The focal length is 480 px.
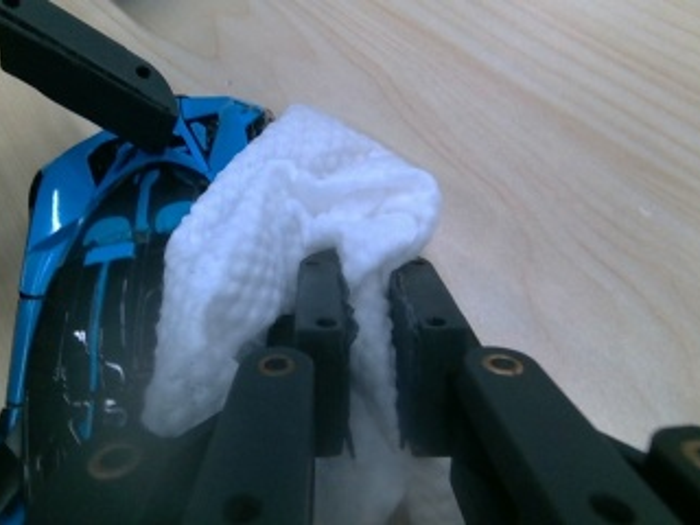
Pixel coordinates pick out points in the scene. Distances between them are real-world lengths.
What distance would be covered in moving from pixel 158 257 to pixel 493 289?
77mm

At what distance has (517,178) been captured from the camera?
12.8 centimetres

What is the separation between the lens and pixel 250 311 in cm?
7.5

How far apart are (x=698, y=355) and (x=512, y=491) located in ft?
0.255

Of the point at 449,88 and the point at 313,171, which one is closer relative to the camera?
the point at 313,171

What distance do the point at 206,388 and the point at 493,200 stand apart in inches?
3.48

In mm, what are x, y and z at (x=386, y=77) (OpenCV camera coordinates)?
(11, -58, 149)

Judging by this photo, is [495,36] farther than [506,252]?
Yes

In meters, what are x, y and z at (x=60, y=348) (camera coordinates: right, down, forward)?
(-0.056, 0.017, 0.088)

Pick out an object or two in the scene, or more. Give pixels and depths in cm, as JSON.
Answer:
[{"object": "white wipe", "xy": [296, 239], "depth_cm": 8.2}]

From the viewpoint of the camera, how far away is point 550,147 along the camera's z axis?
0.130 meters

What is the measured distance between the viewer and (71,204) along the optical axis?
11.6cm

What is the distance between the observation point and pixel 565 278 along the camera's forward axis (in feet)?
0.378

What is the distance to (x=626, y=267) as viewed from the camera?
0.114m

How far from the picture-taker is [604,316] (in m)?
0.110

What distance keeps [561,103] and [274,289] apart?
10.4 cm

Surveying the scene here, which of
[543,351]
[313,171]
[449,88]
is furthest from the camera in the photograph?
[449,88]

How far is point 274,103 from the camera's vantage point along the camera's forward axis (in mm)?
152
